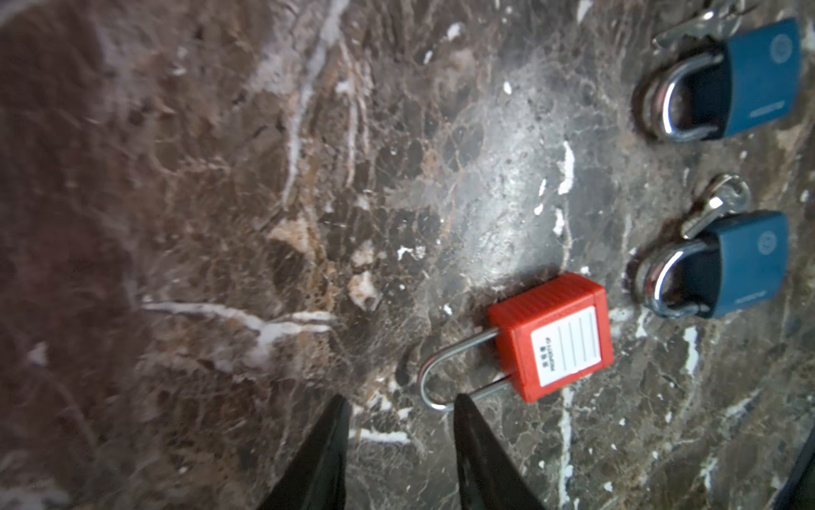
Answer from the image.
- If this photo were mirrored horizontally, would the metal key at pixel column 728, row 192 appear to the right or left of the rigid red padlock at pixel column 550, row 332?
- left
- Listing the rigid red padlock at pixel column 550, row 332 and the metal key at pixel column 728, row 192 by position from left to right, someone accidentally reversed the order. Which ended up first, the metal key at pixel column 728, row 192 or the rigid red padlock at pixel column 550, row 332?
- the metal key
